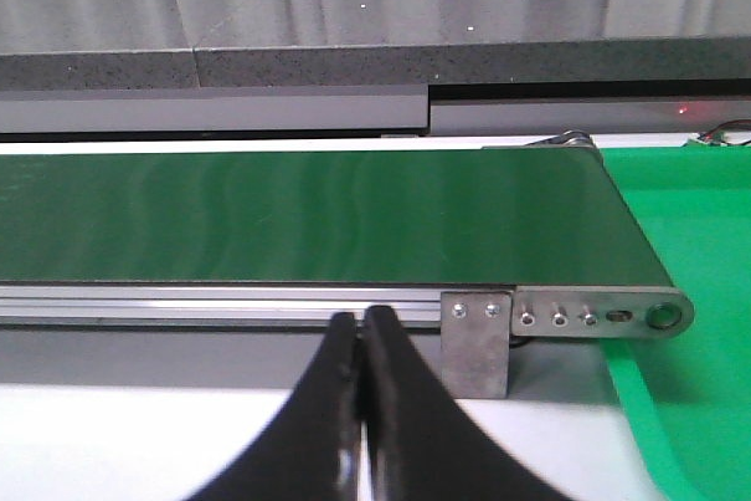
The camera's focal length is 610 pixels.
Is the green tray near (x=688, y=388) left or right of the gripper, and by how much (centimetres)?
right by 16.5 cm
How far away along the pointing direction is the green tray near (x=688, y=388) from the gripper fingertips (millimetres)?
163 mm
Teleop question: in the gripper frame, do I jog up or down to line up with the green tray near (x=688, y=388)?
down
